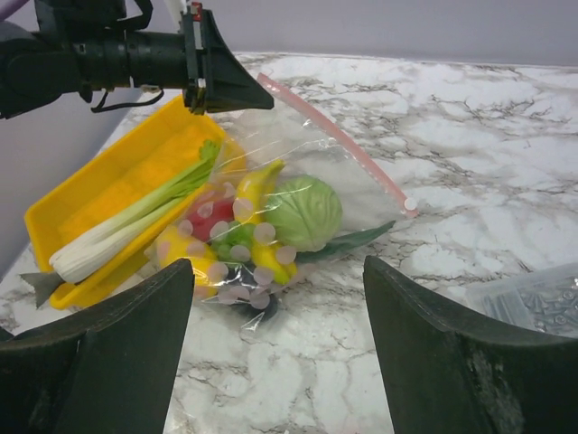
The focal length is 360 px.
fingertip approach distance the zipper at [336, 136] (cm) = 25.7
the zipper at [336, 136] lateral offset from jaws (cm; count right as positive) = +6.0
